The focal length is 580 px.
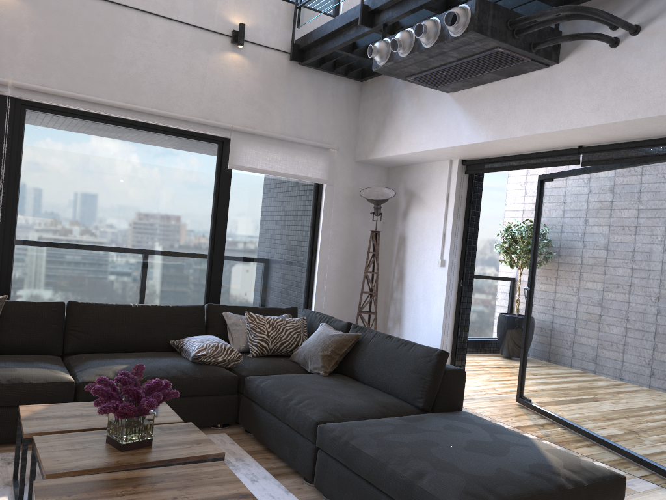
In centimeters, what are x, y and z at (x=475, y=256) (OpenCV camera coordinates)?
(123, -2, 500)

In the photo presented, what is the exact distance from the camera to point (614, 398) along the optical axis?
407cm

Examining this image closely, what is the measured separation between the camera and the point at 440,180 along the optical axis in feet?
16.4

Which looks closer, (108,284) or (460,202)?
(108,284)

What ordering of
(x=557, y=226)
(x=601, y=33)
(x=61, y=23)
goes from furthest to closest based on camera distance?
(x=557, y=226), (x=61, y=23), (x=601, y=33)

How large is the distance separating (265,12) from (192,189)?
1.64 metres

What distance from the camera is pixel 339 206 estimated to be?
5418mm

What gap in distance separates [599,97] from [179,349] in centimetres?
309

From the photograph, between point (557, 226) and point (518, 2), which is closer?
point (518, 2)

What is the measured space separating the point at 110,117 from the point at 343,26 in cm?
190

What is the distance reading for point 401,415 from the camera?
316cm

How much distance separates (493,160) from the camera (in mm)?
4542

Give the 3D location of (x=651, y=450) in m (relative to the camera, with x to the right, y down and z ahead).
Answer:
(2.06, 1.24, 3.73)

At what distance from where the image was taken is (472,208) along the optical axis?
4948 mm

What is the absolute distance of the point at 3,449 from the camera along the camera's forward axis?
9.89 feet

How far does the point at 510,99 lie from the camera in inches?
152

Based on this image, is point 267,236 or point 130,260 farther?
point 267,236

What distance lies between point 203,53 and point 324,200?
1619 mm

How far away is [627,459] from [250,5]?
4505 mm

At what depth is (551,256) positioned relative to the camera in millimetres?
4925

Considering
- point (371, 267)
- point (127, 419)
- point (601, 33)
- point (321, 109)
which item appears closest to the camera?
point (127, 419)

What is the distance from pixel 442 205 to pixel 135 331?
268cm

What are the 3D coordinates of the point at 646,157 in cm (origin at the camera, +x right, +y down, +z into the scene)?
(191, -62, 352)
